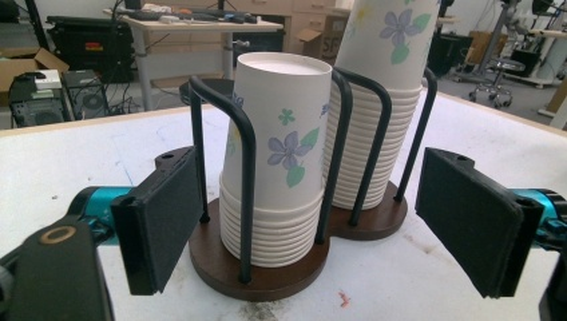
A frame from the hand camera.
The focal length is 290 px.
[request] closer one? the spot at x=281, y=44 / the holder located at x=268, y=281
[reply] The holder located at x=268, y=281
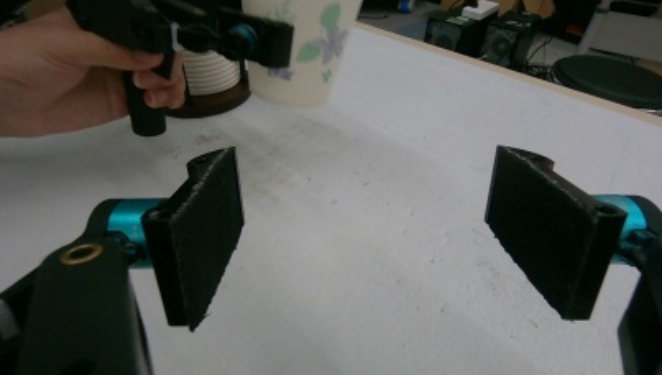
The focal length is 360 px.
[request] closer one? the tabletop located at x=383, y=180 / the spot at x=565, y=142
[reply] The tabletop located at x=383, y=180
